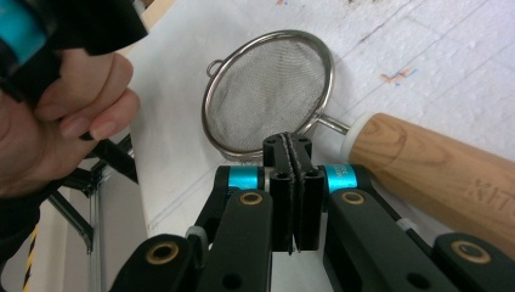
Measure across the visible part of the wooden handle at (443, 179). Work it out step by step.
Actual span ≈ 2.2 cm
Edges: (428, 212), (461, 143)
Apparent span = √((461 − 428)² + (212 − 143)²) = 76 px
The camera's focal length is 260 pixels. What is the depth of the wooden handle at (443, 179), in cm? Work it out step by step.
Distance from the camera = focal length × actual span ÷ apparent span = 260 × 2.2 ÷ 76 = 7.5 cm
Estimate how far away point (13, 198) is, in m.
0.18
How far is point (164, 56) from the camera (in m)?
0.23
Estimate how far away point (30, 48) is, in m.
0.07
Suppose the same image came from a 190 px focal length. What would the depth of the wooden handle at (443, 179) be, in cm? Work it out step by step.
Distance from the camera = focal length × actual span ÷ apparent span = 190 × 2.2 ÷ 76 = 5.5 cm
